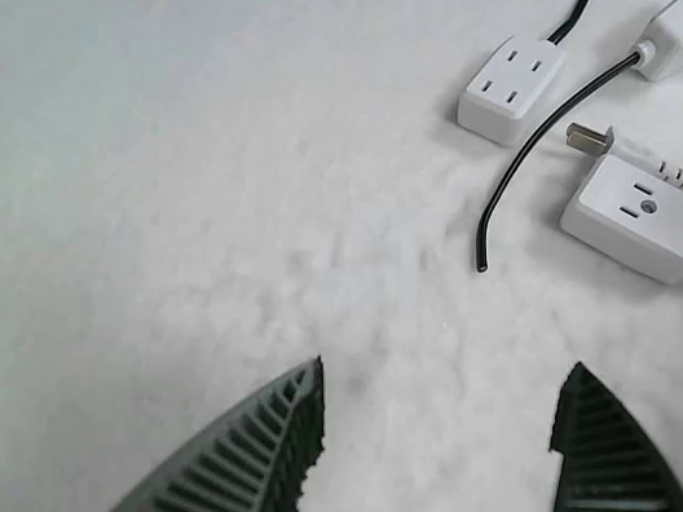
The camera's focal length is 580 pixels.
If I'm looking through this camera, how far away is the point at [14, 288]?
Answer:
Its depth is about 24.1 cm.
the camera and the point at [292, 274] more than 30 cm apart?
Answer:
Nope
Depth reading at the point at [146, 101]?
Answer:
The point at [146, 101] sits about 28.8 cm away.
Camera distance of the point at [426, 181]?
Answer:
25.0 cm or so.
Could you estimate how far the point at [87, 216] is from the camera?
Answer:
The depth is 25.6 cm.
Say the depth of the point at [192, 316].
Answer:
I'd say 22.7 cm.
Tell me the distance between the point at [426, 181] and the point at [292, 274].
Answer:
About 7.0 cm, straight-line.
